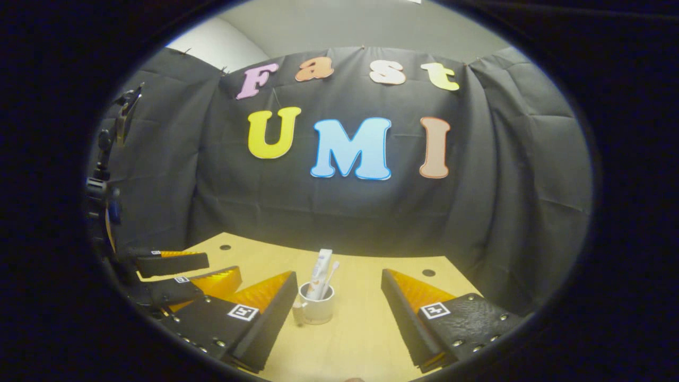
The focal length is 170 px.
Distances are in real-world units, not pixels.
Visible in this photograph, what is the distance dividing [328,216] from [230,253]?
1.684 feet

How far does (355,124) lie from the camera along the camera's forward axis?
0.79 m

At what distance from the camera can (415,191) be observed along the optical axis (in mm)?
750

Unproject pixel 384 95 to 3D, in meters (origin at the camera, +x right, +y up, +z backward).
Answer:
(0.237, 0.609, -0.750)

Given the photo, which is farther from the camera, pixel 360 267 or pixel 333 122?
pixel 333 122

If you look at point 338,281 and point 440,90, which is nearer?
point 338,281

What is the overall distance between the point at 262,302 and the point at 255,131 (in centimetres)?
104.4

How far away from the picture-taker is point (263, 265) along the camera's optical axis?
567 millimetres

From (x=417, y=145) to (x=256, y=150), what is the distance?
2.853 feet

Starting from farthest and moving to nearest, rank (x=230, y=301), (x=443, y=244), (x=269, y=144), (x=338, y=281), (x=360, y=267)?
(x=269, y=144) → (x=443, y=244) → (x=360, y=267) → (x=338, y=281) → (x=230, y=301)

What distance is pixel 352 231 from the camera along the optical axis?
81.6cm

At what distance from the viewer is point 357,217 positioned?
80.7cm

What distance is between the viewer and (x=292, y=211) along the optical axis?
0.86 m

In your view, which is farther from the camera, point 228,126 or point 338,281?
point 228,126

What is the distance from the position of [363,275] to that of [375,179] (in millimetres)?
479

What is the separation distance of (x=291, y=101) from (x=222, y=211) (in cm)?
90.2

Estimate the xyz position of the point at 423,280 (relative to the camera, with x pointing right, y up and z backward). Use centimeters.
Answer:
(31.2, -36.0, -51.0)

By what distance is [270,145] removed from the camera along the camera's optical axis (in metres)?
0.86

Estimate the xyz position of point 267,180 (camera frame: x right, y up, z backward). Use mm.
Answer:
(-398, 93, -874)

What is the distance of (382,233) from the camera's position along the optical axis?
2.600ft

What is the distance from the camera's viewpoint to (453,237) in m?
0.73

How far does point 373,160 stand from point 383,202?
230 millimetres

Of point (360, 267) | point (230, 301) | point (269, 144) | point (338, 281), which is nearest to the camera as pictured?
point (230, 301)
